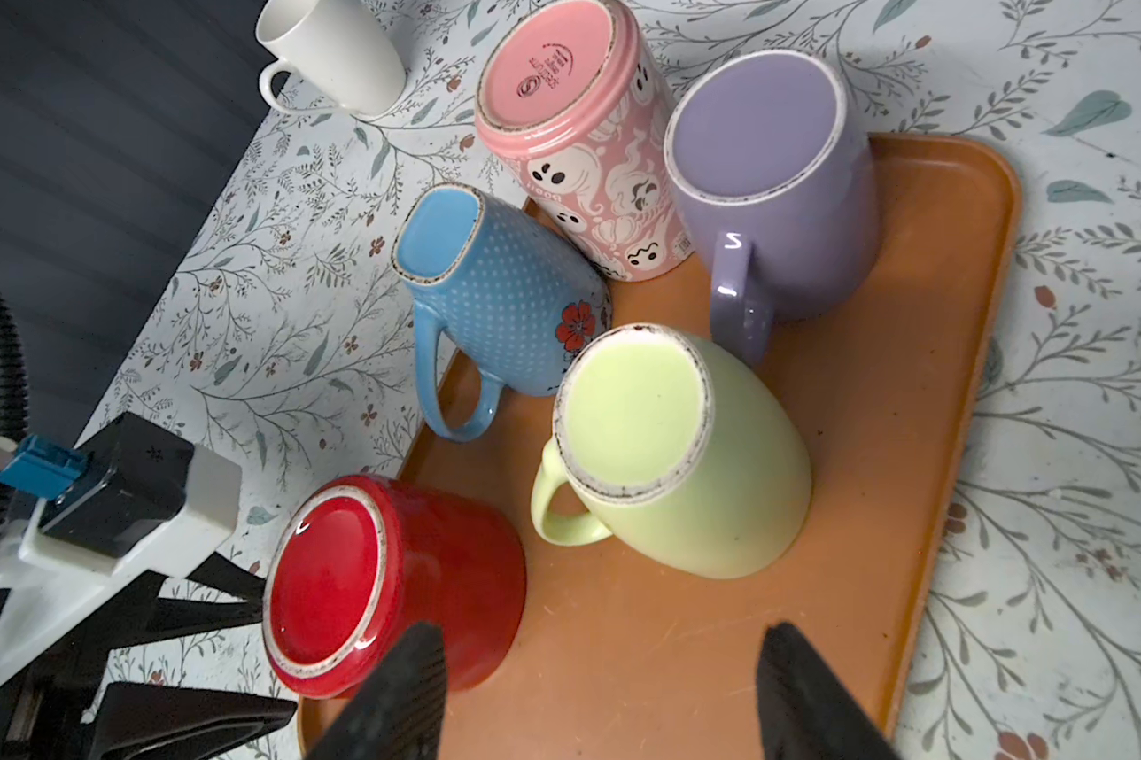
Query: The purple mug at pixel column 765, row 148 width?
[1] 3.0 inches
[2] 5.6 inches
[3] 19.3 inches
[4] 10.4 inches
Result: [1]
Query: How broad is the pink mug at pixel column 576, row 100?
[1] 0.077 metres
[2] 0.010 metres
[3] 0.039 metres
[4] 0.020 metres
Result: [1]
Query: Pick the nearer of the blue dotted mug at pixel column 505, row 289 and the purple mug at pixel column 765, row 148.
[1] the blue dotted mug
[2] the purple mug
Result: [2]
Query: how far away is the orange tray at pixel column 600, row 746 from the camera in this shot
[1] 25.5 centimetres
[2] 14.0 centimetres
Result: [1]
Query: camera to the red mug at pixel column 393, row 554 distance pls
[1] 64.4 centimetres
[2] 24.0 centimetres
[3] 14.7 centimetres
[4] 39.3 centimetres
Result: [2]
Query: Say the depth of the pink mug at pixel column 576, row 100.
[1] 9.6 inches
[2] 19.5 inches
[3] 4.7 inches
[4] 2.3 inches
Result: [1]
